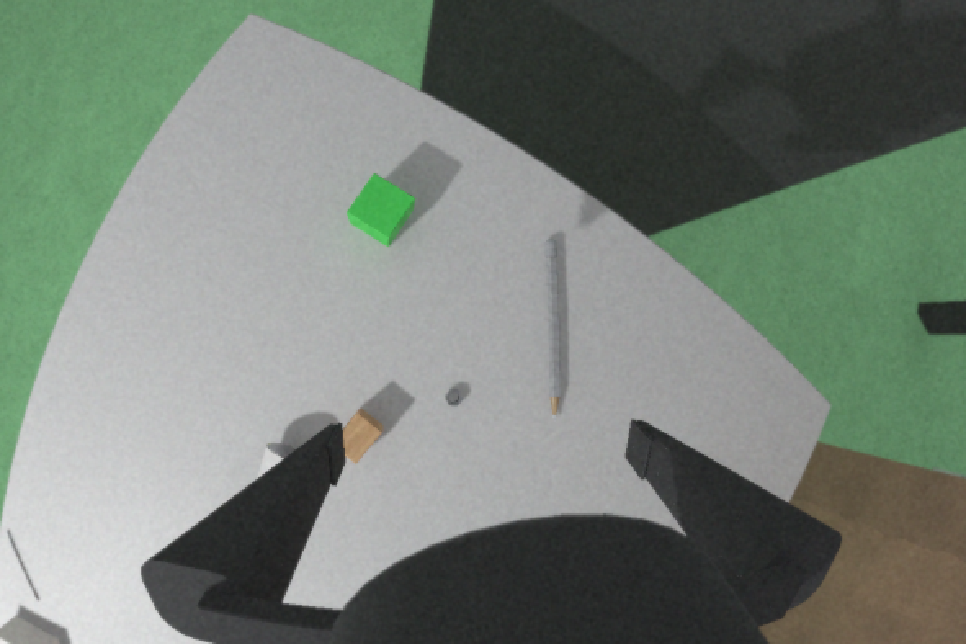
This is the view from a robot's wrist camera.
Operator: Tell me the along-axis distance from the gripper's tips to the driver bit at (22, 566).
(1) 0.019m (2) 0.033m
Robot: 2
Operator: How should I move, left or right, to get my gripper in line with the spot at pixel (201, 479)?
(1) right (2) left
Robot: 2
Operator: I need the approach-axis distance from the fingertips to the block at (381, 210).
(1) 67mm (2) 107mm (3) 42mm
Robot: 2
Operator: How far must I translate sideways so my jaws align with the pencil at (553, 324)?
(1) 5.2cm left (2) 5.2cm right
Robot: 2
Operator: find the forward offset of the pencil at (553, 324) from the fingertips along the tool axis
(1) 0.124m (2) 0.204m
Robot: 1
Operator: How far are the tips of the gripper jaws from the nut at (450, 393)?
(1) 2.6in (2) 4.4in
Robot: 2
